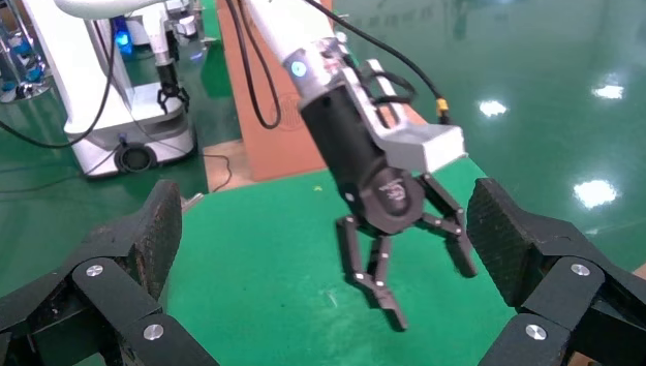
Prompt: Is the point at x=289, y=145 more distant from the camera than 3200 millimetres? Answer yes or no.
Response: No

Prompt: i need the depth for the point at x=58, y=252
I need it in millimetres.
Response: Around 1623 millimetres.

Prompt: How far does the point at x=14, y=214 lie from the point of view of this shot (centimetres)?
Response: 180.0 centimetres from the camera.

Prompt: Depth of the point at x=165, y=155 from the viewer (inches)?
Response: Somewhere near 76.9 inches.

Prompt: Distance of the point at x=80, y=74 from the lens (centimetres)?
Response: Looks like 166.7 centimetres.

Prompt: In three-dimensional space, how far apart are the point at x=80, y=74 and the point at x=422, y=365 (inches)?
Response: They're about 65.3 inches apart.

